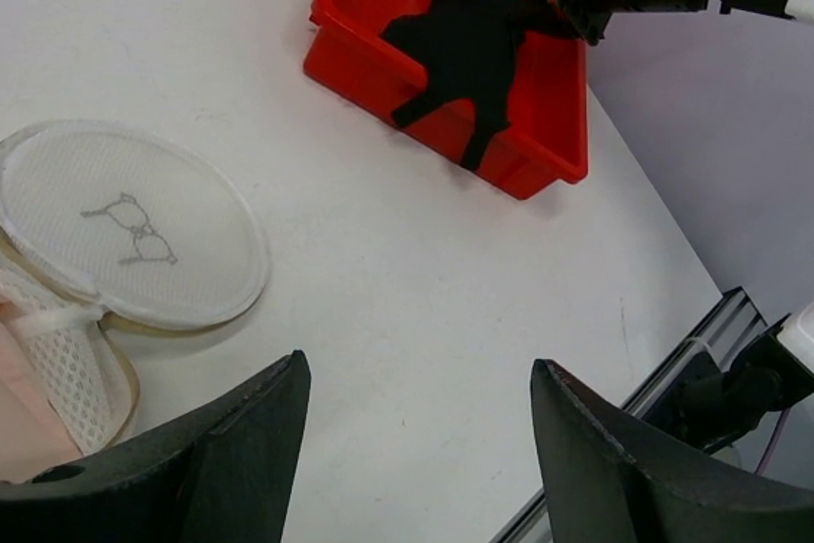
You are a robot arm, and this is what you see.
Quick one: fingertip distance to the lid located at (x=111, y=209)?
11.8 in
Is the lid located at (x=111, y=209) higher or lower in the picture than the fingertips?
higher
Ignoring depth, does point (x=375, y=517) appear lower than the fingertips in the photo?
yes
